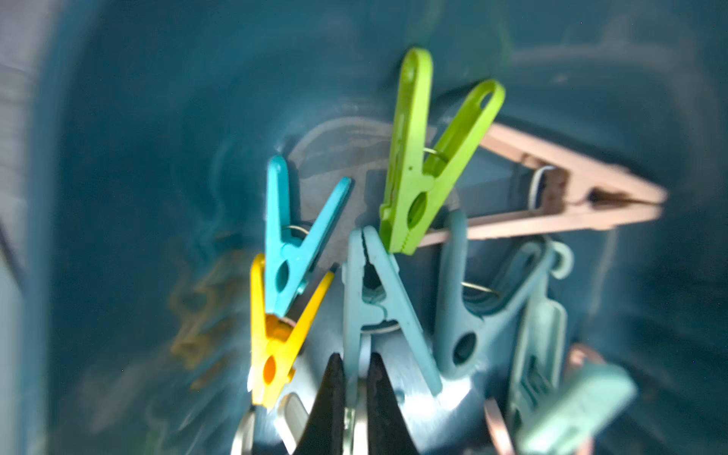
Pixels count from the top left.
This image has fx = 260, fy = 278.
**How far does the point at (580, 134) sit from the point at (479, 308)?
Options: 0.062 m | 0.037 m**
0.062 m

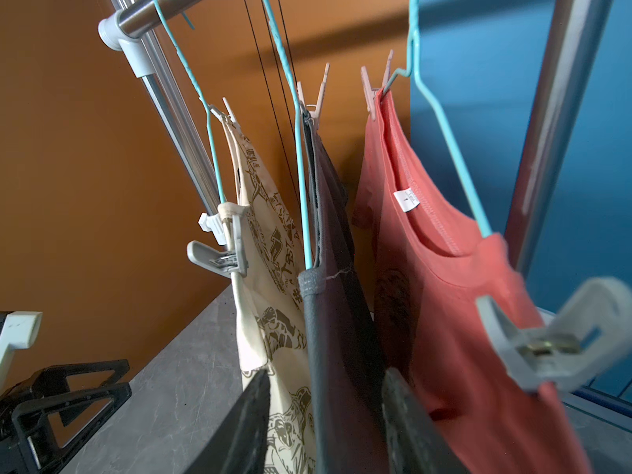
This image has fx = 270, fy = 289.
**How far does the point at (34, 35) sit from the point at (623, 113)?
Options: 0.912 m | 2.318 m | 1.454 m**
0.912 m

